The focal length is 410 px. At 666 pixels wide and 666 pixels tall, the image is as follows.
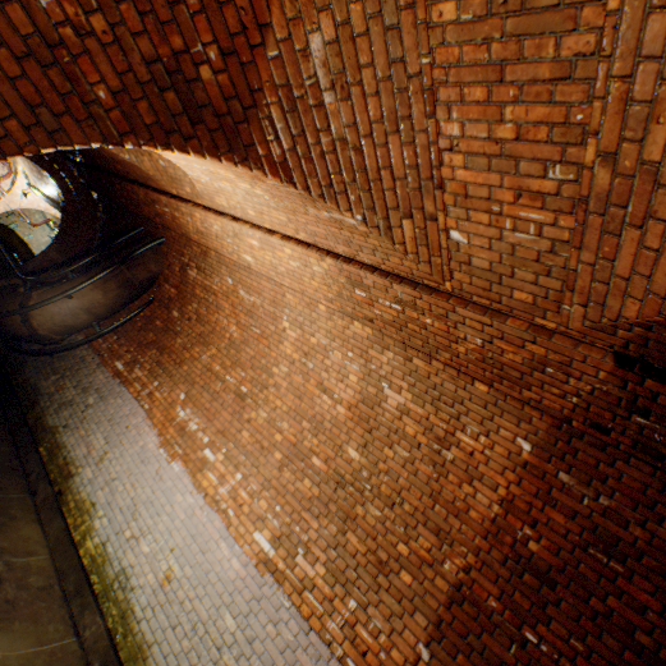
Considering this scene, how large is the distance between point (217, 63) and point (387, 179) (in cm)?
129

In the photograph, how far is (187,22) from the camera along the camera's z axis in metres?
2.32

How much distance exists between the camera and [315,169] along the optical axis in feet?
9.50

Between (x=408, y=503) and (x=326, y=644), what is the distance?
1550 mm

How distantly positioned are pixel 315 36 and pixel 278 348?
4344mm

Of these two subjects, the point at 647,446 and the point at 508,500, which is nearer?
the point at 647,446

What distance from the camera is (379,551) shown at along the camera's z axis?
4.49 m

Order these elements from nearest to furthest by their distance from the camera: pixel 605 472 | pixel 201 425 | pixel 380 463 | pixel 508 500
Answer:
1. pixel 605 472
2. pixel 508 500
3. pixel 380 463
4. pixel 201 425

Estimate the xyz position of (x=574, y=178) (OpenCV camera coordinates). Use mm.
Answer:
(1205, -776, 2011)

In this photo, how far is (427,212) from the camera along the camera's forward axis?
2.83 m

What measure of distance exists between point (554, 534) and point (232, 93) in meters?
4.28

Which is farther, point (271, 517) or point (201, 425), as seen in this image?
point (201, 425)

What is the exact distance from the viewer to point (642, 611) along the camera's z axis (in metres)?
3.19

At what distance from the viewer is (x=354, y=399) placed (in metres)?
5.10

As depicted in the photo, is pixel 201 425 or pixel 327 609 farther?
pixel 201 425

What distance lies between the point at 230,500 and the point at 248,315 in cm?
272

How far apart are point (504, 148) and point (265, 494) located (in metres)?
4.81

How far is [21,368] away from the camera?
908 cm

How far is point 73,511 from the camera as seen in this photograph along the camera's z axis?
6080mm

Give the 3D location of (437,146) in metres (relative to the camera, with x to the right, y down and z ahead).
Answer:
(0.64, -1.14, 2.44)

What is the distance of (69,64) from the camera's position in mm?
2357

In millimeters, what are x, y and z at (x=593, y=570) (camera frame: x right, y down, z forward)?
(2109, 1914, 3400)

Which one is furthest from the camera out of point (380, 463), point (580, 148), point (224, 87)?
point (380, 463)
